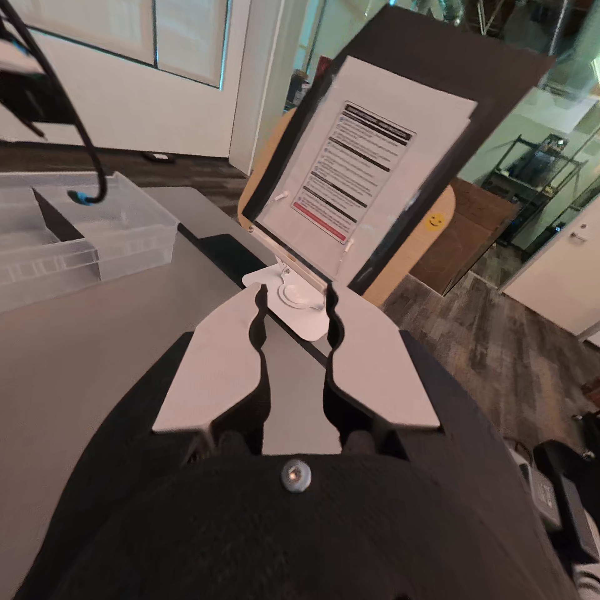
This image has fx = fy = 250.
Operator: Farther one, the point at (453,465) or the point at (538,154)?
Robot: The point at (538,154).
Operator: If you measured from the camera, how much farther would the point at (299,83) be than the point at (143,88)?
Robot: 72 cm.
Operator: Calculate the distance from the point at (421,351) to the point at (453,465).
Robot: 4 cm.
